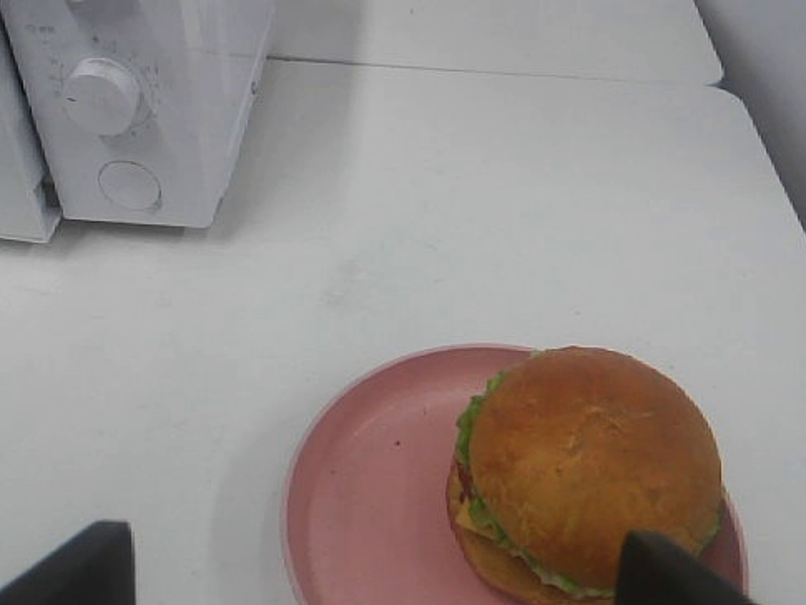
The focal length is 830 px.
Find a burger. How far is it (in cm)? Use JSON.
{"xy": [590, 466], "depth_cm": 31.2}
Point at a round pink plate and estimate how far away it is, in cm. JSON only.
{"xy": [366, 565], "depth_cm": 37.9}
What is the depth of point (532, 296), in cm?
51.1
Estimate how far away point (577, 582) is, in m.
0.324
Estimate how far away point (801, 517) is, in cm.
41.2
